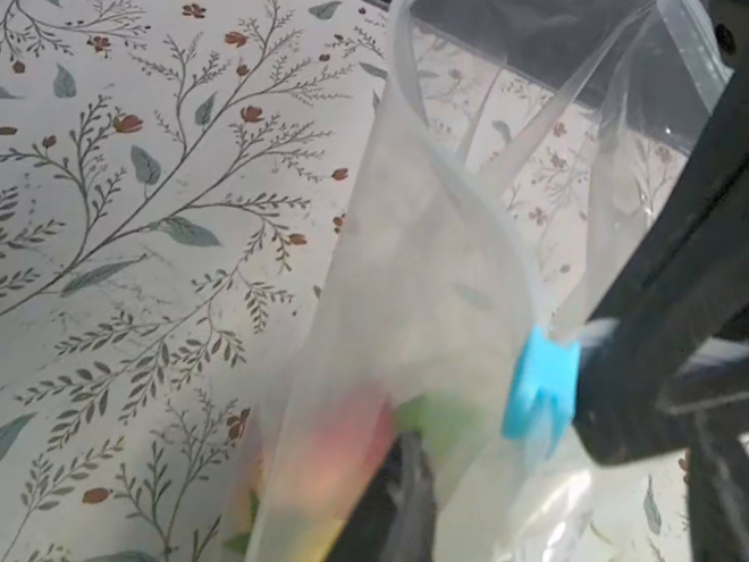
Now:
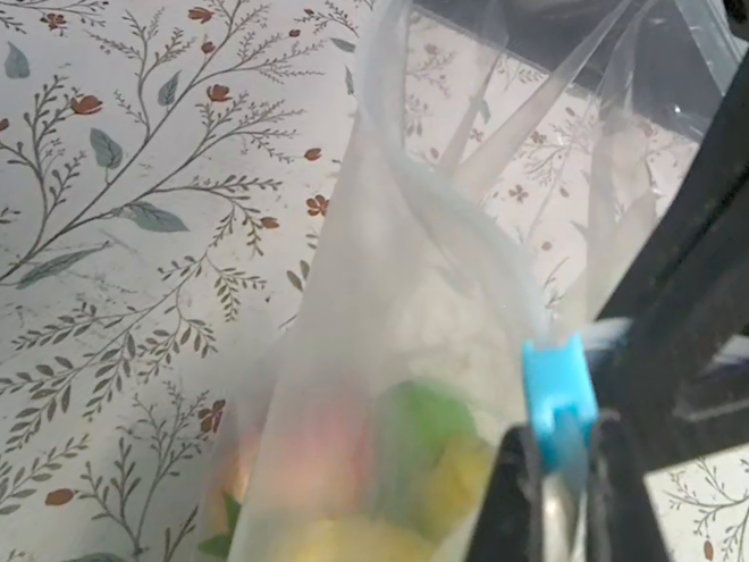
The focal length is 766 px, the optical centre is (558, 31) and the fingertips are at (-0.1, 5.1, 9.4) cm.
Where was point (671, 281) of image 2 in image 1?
[655, 285]
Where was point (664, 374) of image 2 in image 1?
[647, 370]
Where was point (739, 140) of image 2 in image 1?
[719, 159]
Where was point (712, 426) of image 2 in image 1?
[691, 419]
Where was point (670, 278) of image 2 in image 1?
[654, 283]
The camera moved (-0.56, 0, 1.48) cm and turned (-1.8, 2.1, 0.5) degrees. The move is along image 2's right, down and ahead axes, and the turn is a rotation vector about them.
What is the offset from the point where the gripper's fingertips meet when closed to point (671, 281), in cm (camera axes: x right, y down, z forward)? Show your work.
Same point in image 1: (655, 285)
Lens distortion: small
Without the rotation = (655, 285) rotated by (1.8, -2.1, -0.5) degrees = (628, 257)
Parallax in x = 628 - 671 = -43 px
Pixels from centre = 628 - 558 = 70 px
Depth = (focal length * move right - pixels from centre * move ahead) / parallax = (766 * (-0.56) - 70 * 1.48) / (-43) = (-428.96 - 103.6) / (-43) = -532.56 / (-43) = 12.4 cm
Right of the camera: about 1.8 cm
Down from the camera: about 3.8 cm
Offset = (right, down, depth) - fingertips = (1.8, 3.8, 12.4) - (-0.1, 5.1, 9.4) = (1.9, -1.3, 3.0) cm
Would closing now pinch that exact spot? no
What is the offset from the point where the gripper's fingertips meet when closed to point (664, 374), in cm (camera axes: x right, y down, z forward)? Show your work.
Same point in image 1: (647, 370)
Lens distortion: small
Without the rotation = (647, 370) rotated by (1.8, -2.1, -0.5) degrees = (620, 340)
Parallax in x = 620 - 664 = -44 px
Pixels from centre = 620 - 558 = 62 px
Depth = (focal length * move right - pixels from centre * move ahead) / parallax = (766 * (-0.56) - 62 * 1.48) / (-44) = (-428.96 - 91.76) / (-44) = -520.72 / (-44) = 11.8 cm
Right of the camera: about 1.6 cm
Down from the camera: about 4.9 cm
Offset = (right, down, depth) - fingertips = (1.6, 4.9, 11.8) - (-0.1, 5.1, 9.4) = (1.7, -0.2, 2.4) cm
Would closing now pinch that exact spot? no
